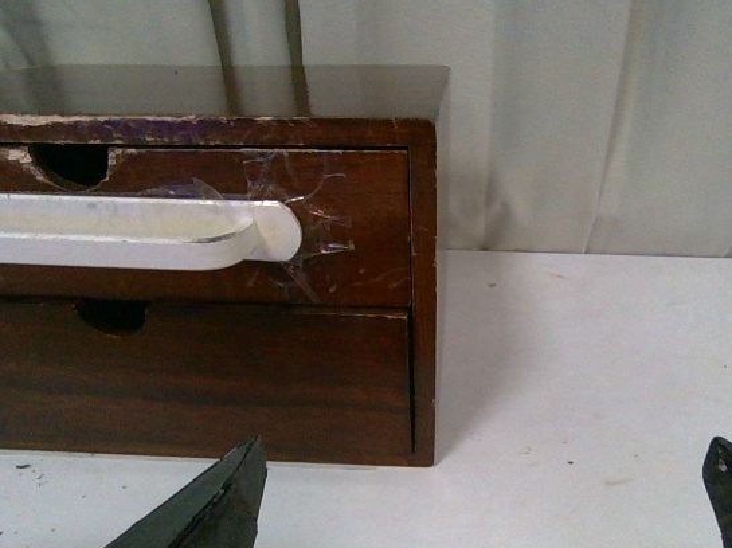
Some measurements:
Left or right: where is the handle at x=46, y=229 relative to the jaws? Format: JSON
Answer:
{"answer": "left"}
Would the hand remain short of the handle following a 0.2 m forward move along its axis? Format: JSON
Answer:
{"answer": false}
